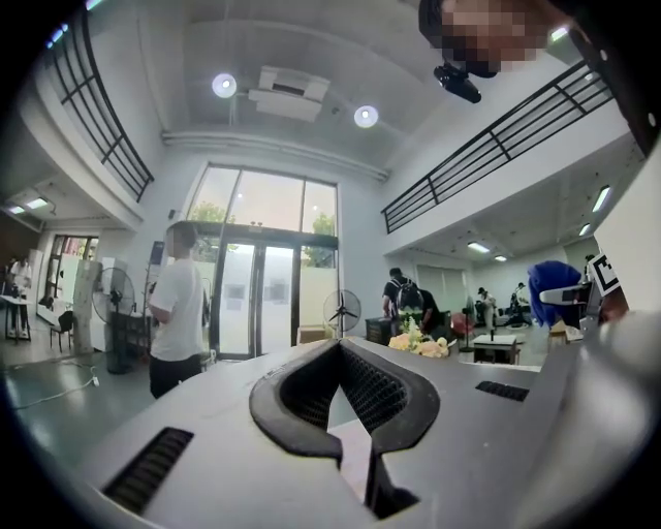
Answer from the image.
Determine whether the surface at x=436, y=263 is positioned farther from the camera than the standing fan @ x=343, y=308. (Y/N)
Y
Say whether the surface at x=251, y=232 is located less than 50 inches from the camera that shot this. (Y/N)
N
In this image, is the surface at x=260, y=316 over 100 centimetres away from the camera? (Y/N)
Y
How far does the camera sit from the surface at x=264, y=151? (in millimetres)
about 3165 millimetres
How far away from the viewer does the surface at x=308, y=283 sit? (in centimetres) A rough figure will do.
about 331 centimetres
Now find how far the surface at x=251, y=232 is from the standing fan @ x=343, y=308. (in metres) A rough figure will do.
about 2.39 metres
